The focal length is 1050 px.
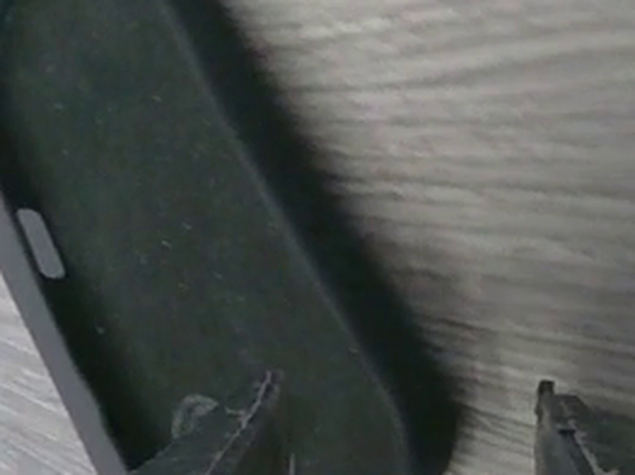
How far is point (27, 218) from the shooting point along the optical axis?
265 mm

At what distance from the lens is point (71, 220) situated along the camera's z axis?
25.0cm

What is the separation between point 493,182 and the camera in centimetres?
15.1

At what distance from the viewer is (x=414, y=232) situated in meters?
0.17

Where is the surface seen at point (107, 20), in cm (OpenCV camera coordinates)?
(-4.2, -4.4, 21.9)

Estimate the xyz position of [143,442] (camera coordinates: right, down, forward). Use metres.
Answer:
(-0.038, 0.046, 0.239)

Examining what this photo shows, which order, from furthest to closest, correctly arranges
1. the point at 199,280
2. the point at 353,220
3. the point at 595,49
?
the point at 199,280, the point at 353,220, the point at 595,49

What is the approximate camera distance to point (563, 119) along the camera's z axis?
0.456 feet

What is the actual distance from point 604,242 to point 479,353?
3.2 cm

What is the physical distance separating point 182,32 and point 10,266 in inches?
4.22

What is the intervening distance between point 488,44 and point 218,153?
0.06m

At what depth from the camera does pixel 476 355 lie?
160 mm

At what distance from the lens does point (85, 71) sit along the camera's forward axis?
0.758 feet

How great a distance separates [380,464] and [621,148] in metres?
0.07

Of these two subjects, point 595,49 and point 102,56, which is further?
point 102,56

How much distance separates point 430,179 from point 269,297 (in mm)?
43

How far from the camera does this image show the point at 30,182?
0.868 ft

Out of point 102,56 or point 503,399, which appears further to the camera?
point 102,56

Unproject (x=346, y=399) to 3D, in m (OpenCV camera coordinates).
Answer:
(0.005, 0.027, 0.175)

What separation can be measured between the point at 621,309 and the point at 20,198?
173 mm

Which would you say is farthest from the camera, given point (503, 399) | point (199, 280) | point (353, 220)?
point (199, 280)

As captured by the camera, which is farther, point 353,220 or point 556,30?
point 353,220

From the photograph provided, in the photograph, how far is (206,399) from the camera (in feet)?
0.71
